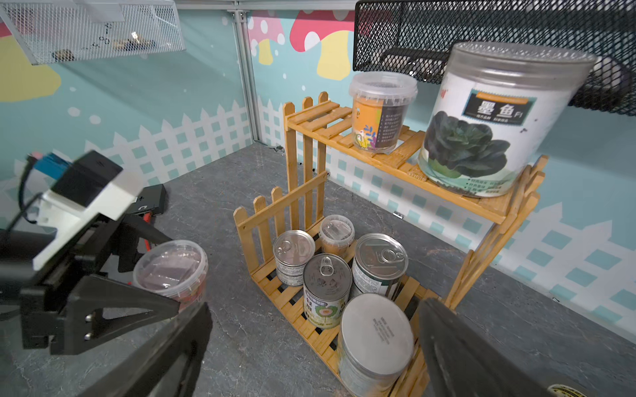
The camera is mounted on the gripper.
(1) After going 0.05m forward, am I still short of the white-lidded jar at column 376, row 338?
Solution: Yes
(2) I need to center on the white-lidded jar at column 376, row 338. Shift left or right?
Solution: right
(3) Where's the tin at column 326, row 292 relative to the claw, left or right?
Solution: right
(4) What up/down adjustment of the end effector, in its own frame, centers it on the white-lidded jar at column 376, row 338 in metres?
Solution: down 0.172
(5) What depth does the camera see the tin at column 326, row 292 at in metres? Just the number.
Solution: 0.324
